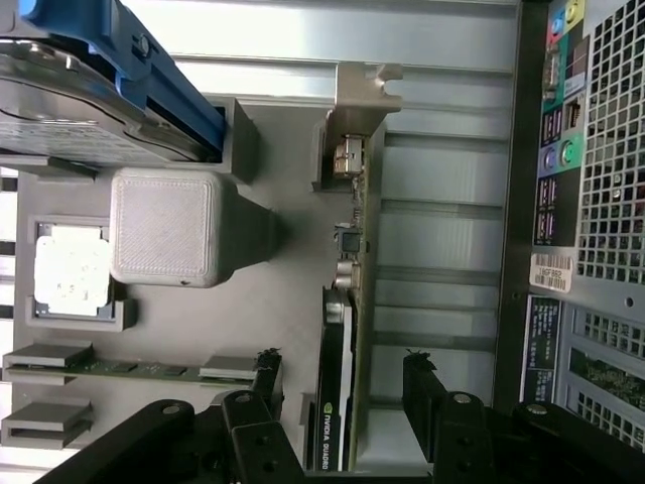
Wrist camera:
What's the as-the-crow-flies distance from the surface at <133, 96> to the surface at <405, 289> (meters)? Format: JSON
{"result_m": 0.179}
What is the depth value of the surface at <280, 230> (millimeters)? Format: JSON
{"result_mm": 236}
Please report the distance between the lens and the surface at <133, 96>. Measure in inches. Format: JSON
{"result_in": 4.4}
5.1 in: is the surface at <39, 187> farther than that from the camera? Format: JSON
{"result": true}
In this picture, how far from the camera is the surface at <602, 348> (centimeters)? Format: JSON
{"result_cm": 18.7}
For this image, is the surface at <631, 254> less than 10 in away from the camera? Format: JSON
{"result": true}
